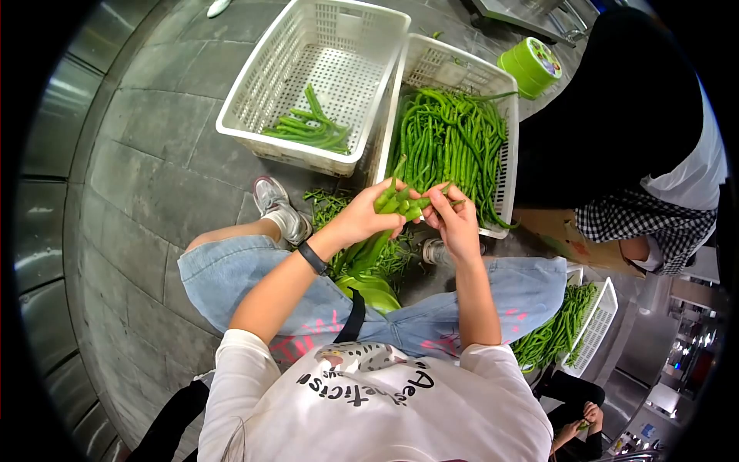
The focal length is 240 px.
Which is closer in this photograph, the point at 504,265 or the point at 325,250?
the point at 325,250

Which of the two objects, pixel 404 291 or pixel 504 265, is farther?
pixel 404 291

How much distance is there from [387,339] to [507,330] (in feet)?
0.847

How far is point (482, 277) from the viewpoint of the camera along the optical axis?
332mm

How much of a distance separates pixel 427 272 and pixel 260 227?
0.587 meters

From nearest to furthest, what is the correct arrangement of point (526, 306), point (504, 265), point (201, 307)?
point (201, 307) → point (526, 306) → point (504, 265)

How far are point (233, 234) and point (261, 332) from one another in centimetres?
18.5

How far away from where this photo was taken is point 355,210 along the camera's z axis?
30.3 cm

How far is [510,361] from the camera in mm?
305

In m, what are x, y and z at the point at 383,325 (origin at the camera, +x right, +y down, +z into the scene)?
(0.018, 0.184, 0.473)

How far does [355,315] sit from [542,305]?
15.43 inches

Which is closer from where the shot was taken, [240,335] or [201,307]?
[240,335]

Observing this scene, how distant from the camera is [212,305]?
0.954ft

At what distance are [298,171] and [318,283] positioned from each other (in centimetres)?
45.8

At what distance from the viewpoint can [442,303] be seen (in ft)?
1.641

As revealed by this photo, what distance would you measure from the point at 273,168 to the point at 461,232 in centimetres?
67.2

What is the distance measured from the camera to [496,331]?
0.360 m

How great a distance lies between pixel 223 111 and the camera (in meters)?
0.426

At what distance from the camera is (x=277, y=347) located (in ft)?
1.217

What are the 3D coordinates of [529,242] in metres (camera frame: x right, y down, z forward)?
(0.699, 0.024, 0.908)

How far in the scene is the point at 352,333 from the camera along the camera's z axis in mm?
420

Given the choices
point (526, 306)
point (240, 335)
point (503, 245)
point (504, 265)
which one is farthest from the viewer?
point (503, 245)

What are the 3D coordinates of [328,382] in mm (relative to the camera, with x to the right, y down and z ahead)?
(-56, 177, 245)
